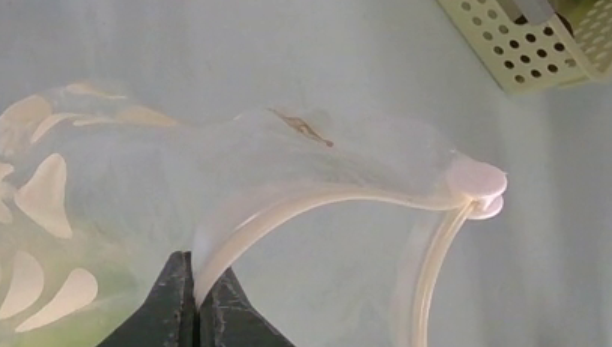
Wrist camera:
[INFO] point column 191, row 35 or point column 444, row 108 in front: point column 191, row 35
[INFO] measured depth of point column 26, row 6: 37 cm
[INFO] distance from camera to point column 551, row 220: 58 cm
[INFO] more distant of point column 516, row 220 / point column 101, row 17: point column 516, row 220
